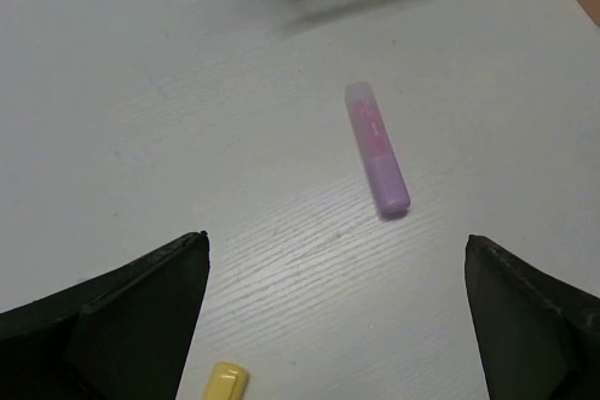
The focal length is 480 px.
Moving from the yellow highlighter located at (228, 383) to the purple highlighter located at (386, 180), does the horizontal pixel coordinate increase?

yes

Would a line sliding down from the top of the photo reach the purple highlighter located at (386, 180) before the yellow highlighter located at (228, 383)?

yes

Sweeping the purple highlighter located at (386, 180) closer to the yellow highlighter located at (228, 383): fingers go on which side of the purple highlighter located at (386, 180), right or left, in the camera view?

right

